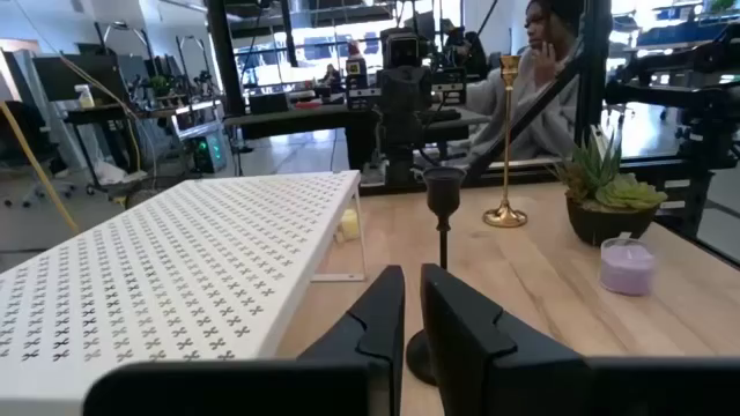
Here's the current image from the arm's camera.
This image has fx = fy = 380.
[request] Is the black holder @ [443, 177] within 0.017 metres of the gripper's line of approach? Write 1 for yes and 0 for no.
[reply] 0
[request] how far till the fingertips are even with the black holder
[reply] I'd say 0.159 metres.
